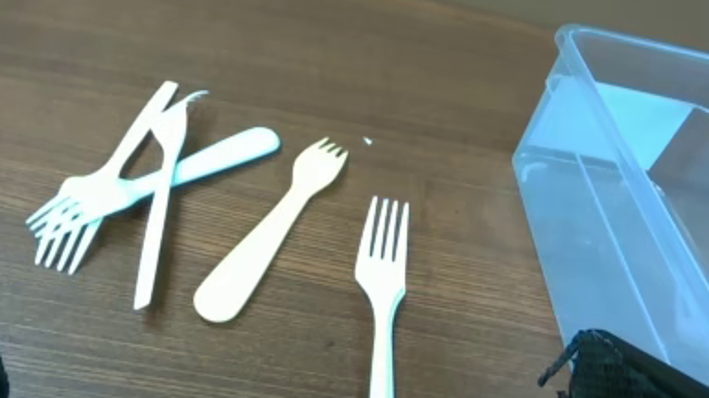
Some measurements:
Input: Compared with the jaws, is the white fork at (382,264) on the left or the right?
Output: I'm going with right.
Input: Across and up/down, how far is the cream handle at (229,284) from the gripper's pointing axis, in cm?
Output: Move the gripper 2.9 centimeters left and 11.4 centimeters down.
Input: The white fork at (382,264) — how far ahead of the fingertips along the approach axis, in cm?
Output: Approx. 18.7 centimeters.
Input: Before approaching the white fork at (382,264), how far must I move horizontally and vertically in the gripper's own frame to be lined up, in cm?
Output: The sideways and vertical offset from the gripper's axis to the white fork at (382,264) is 4.9 centimeters right and 12.3 centimeters down.
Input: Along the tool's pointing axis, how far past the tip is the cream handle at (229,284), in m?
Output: The cream handle at (229,284) is 0.159 meters ahead.
